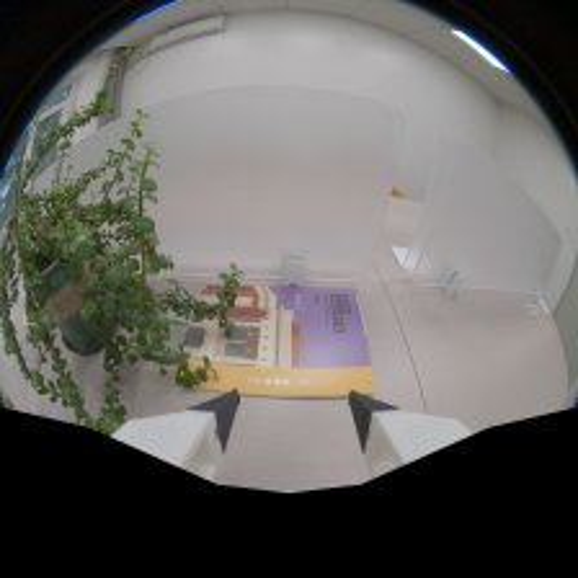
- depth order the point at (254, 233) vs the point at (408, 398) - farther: The point at (254, 233).
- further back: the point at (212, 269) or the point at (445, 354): The point at (212, 269).
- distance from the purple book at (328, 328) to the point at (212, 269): 22.6 cm.
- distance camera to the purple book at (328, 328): 31.5 cm.
